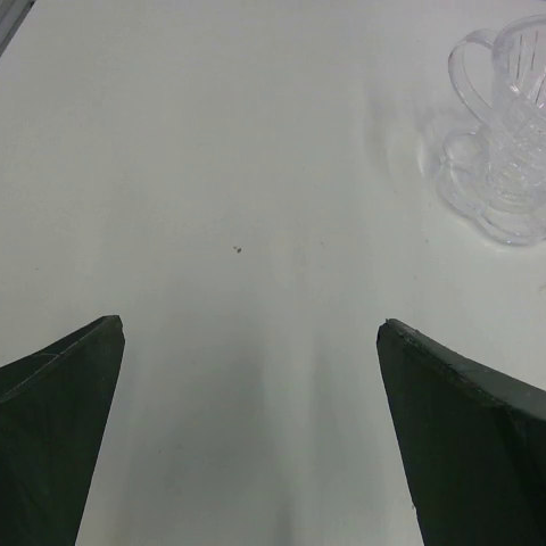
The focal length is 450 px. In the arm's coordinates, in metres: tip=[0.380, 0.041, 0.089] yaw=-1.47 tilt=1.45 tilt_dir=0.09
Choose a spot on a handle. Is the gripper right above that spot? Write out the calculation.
Handle: at (478, 107)
Going straight down, the gripper lands at: (236, 396)
Error right in the picture ≈ 0.176 m
Error up in the picture ≈ 0.215 m
Picture right, in the arm's axes = (cos(yaw), sin(yaw)) = (cos(-1.47), sin(-1.47)) = (0.101, -0.995)
Picture up, in the arm's axes = (-sin(yaw), cos(yaw)) = (0.995, 0.101)
Move = error right × picture right + error up × picture up = 0.176 × (0.101, -0.995) + 0.215 × (0.995, 0.101) = (0.232, -0.153) m
Target = tip + move = (0.380, 0.041) + (0.232, -0.153) = (0.612, -0.112) m
Length of the move = √(0.232² + (-0.153)²) = 0.278 m
Lined up (within 0.02 m)? 0.278 ≥ 0.02, so no
